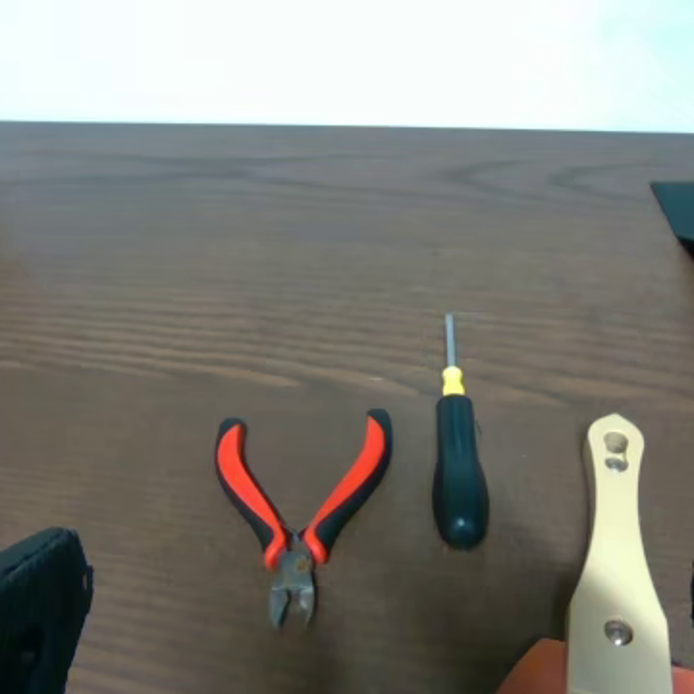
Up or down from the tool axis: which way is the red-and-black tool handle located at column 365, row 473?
Down
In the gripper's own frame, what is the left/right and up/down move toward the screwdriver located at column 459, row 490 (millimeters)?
Right: 28 millimeters and down: 98 millimeters
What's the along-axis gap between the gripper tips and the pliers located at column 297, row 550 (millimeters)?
123 millimeters
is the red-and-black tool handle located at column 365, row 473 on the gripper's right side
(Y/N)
N
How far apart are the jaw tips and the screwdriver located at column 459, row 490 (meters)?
0.174 meters
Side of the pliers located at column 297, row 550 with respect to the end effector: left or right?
Left
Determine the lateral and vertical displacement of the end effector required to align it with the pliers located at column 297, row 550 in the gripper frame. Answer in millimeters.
Left: 39 millimeters and down: 115 millimeters
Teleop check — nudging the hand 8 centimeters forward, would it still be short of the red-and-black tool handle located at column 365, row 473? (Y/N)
Y
